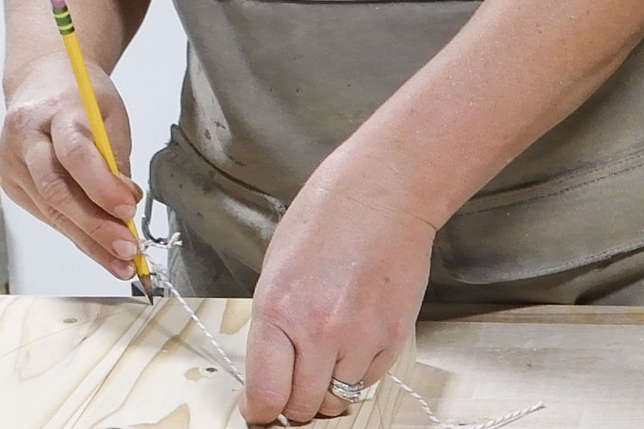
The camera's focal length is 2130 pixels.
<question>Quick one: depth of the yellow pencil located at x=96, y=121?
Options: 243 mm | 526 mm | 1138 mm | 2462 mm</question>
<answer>1138 mm</answer>
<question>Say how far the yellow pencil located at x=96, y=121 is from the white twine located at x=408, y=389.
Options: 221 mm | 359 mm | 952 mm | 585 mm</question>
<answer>221 mm</answer>
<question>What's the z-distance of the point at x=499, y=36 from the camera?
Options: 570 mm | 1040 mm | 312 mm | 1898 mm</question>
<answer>1040 mm</answer>
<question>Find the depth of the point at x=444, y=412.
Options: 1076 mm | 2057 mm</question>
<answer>1076 mm</answer>
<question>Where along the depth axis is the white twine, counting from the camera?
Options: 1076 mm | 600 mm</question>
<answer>1076 mm</answer>
